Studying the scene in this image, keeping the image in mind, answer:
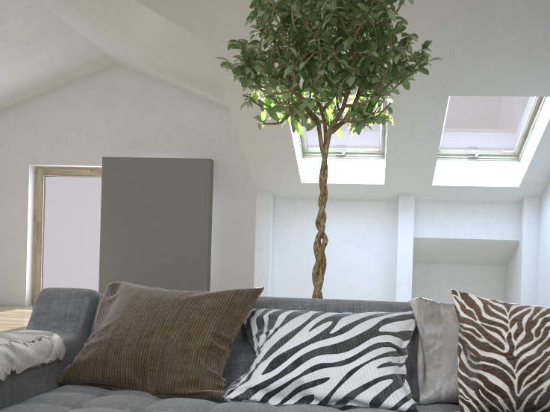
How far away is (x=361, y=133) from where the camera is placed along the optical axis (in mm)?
8028

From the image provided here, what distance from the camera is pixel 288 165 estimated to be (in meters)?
8.08

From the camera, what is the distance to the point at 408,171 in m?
7.95

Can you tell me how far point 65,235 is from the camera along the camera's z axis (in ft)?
34.2

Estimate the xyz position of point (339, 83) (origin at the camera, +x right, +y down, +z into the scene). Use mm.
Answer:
(252, -469, 2602)

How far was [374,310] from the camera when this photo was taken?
213 centimetres

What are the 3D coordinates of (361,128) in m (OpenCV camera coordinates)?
(0.33, -0.30, 2.56)

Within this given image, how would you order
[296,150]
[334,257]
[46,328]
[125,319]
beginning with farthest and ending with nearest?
[334,257] > [296,150] > [46,328] > [125,319]

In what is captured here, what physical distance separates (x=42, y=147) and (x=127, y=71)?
1.73 m

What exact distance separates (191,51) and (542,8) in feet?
11.0

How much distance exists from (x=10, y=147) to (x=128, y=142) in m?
1.86

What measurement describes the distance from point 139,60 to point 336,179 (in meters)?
3.08

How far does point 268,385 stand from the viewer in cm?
180

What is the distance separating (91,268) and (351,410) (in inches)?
358

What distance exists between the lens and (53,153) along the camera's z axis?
33.9 feet

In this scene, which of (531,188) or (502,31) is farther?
(531,188)

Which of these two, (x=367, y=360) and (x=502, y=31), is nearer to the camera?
(x=367, y=360)

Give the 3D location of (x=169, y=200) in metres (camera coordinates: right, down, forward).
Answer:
(-1.52, -0.07, 9.66)

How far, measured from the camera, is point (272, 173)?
8.32 metres

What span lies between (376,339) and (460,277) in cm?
775

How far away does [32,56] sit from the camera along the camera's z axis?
9.20m

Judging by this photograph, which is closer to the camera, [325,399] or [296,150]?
[325,399]

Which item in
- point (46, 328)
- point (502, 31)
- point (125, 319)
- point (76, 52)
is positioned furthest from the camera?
point (76, 52)
